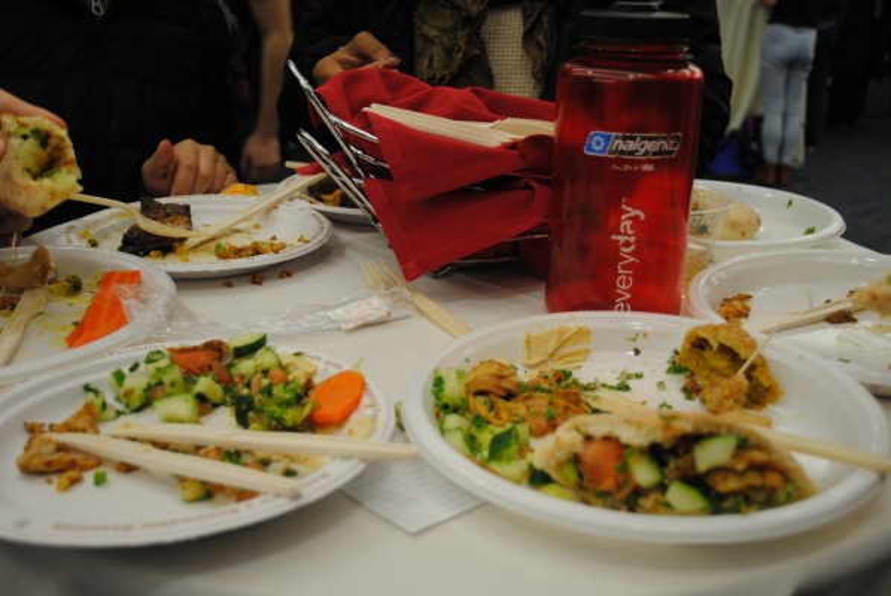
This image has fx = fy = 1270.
For this image, is the camera closer to the white paper plate near [206, 213] or not, when compared with the pita bread near [669, 441]? Return a boolean. false
If I drew a straight line from the napkin holder near [377, 175] to the white paper plate near [206, 213], how long would it be? ~262 mm
How far is the pita bread near [669, 441] to the flatbread wrap near [669, 465]? It's about 14 mm.
How far is pixel [730, 371] from pixel [155, 90]? Around 922 mm, point to point.
Figure out whether the flatbread wrap near [669, 465] or the napkin holder near [377, 175] is nearer the camera. The closer one is the flatbread wrap.
Any idea how far pixel [261, 499] is from pixel [364, 140]? Straight line: 394 mm.
From the camera's point of view, which is nearer: pixel [364, 140] or pixel [261, 499]? Pixel [261, 499] is the nearer one.
